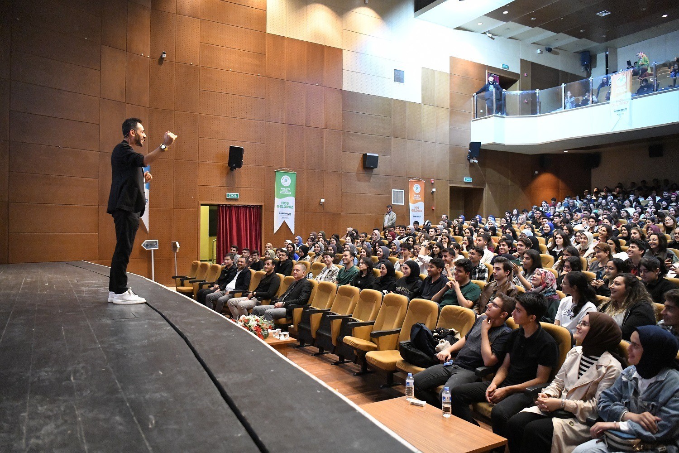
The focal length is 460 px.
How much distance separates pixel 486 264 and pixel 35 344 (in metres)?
4.71

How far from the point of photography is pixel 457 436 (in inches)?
88.7

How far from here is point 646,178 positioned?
1523 centimetres

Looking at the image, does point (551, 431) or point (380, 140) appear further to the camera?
point (380, 140)

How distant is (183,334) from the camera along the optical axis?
197 cm

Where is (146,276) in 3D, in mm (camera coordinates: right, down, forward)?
(-3880, 1008, 9219)

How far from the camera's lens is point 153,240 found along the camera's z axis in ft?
30.3

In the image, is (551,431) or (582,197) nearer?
(551,431)

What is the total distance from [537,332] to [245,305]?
404 cm

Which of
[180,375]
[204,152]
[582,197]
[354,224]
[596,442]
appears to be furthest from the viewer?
[582,197]

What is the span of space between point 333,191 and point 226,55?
4.12 meters

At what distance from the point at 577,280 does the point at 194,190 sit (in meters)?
8.46

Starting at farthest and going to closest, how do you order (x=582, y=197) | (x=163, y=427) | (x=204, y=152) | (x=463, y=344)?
(x=582, y=197), (x=204, y=152), (x=463, y=344), (x=163, y=427)

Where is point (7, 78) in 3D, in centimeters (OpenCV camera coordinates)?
(-528, -235, 727)

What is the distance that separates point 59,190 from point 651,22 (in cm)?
1641

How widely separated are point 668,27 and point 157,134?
1560cm

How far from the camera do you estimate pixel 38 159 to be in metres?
7.72

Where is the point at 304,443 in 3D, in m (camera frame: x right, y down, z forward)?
(-0.08, 0.50, 1.07)

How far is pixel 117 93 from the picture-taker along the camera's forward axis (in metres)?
8.74

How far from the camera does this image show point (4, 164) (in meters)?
7.32

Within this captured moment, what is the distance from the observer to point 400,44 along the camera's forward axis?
13.0 meters

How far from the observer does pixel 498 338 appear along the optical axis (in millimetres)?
2941

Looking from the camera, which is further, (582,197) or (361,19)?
(582,197)
